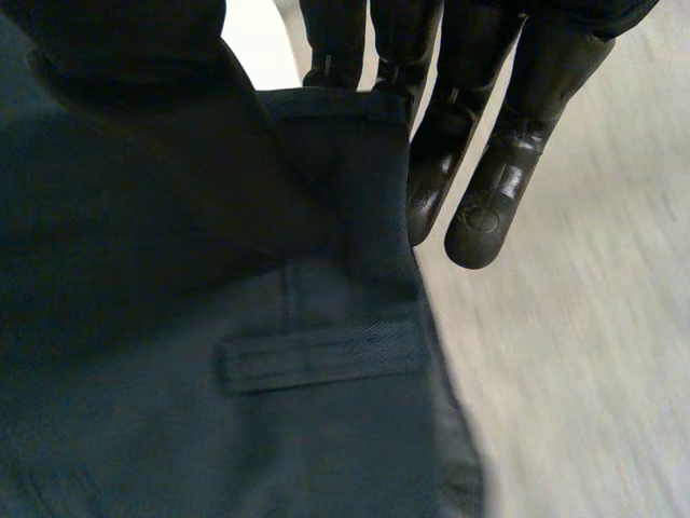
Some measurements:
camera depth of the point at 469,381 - 0.58 meters
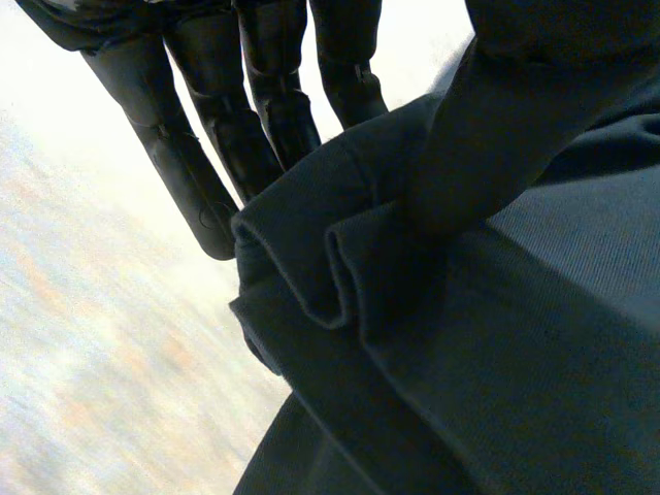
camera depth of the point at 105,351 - 0.56 meters
